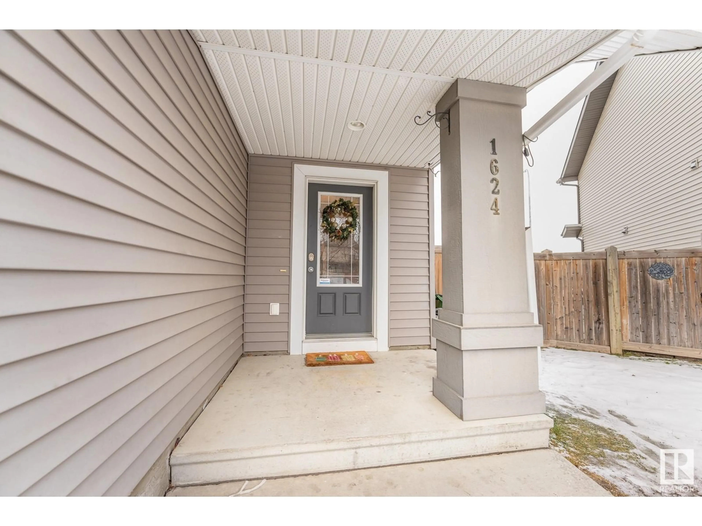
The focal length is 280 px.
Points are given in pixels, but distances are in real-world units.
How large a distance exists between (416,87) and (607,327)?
13.6 ft

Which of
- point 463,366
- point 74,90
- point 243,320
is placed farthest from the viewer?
point 243,320

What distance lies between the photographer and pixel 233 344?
2.77 m

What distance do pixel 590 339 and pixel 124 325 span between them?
518cm

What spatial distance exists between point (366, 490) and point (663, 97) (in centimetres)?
786

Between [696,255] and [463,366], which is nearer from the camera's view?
[463,366]

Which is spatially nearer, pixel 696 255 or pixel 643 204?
pixel 696 255

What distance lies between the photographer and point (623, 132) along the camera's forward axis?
6.20 meters

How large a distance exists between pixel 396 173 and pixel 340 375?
252 centimetres

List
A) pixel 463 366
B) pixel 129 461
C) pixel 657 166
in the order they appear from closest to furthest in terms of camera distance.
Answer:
pixel 129 461
pixel 463 366
pixel 657 166

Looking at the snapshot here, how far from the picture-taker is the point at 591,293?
402cm

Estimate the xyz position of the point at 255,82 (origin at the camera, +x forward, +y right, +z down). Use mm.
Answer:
(2066, -701, -1321)

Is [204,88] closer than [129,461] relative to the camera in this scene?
No

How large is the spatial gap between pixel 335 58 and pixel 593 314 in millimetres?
4602

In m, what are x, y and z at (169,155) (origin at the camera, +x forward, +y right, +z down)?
(1.43, -0.92, -0.54)

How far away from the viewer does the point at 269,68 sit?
1915mm

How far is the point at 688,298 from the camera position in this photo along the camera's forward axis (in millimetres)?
3529

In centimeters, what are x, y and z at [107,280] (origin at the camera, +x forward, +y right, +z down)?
(102, -88, 6)

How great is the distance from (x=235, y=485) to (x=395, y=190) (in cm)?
322

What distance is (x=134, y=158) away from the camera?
1.15m

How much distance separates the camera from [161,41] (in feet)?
4.38

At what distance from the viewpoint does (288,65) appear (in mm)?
1886

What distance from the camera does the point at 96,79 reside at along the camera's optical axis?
96cm
